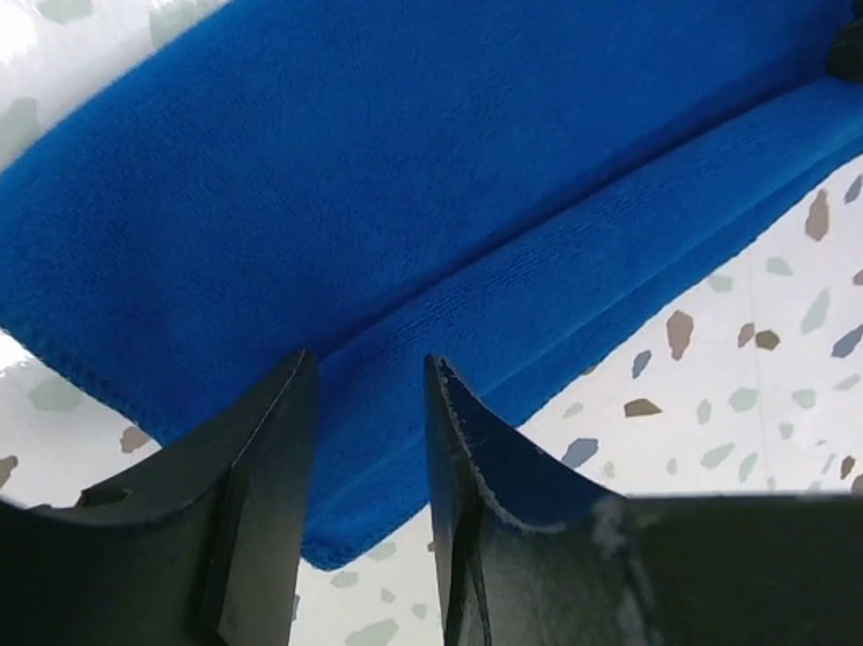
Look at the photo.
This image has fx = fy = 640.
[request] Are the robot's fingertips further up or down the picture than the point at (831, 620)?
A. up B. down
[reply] A
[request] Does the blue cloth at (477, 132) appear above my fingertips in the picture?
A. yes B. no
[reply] A
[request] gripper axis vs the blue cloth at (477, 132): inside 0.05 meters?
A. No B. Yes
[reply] B
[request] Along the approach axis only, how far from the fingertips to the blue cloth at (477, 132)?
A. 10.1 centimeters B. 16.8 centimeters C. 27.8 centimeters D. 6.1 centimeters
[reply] D
